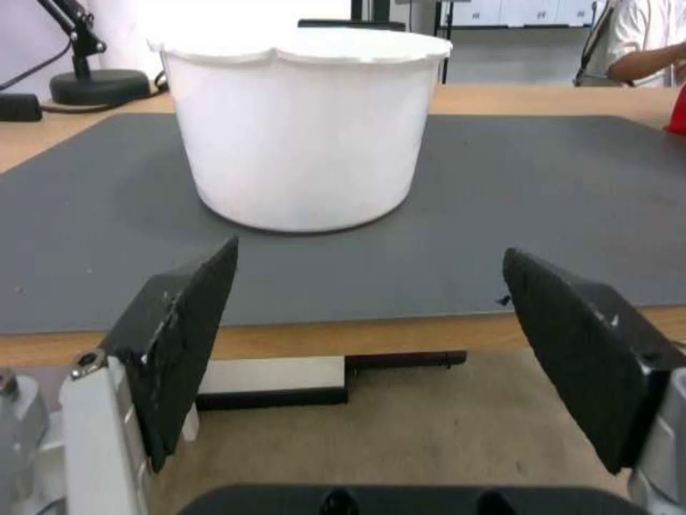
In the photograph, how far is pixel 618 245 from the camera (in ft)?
0.800

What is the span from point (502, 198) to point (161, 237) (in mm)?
276

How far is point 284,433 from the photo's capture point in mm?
1048

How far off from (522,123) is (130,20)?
780 mm

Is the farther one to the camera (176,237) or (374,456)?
(374,456)

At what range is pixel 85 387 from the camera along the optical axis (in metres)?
0.070

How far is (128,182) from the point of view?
0.319 metres

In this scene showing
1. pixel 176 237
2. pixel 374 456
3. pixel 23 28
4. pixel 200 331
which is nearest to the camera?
pixel 200 331

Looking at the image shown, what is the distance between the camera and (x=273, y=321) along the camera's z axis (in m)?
0.188

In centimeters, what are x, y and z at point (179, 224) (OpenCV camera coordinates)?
(-12.4, -2.0, 26.1)

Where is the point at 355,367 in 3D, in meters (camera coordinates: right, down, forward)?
(0.046, 0.286, 1.221)

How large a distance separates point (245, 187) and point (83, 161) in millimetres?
240

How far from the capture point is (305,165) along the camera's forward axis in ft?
0.737

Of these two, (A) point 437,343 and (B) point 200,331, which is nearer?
(B) point 200,331

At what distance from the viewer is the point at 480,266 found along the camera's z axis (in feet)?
0.733

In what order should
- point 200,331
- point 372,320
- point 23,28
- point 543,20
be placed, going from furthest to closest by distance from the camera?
point 543,20 → point 23,28 → point 372,320 → point 200,331

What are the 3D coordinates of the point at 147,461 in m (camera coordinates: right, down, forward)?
(-0.045, 0.035, 0.078)

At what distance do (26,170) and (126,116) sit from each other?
7.38 inches

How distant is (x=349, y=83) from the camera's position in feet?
0.687

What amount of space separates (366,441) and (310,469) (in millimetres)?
178

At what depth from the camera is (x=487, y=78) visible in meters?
2.897

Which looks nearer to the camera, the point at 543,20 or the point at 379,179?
the point at 379,179

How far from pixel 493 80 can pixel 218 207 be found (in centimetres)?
317.6
